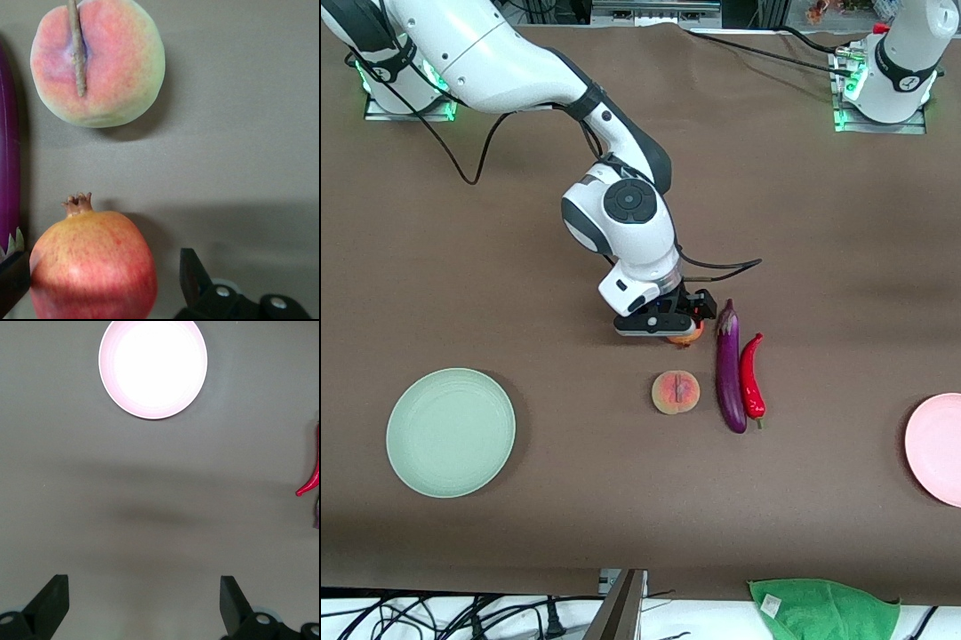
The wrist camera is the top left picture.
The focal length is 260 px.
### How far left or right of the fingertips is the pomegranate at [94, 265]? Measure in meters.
Probably 0.005m left.

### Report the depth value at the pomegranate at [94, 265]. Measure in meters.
Its depth is about 0.133m.

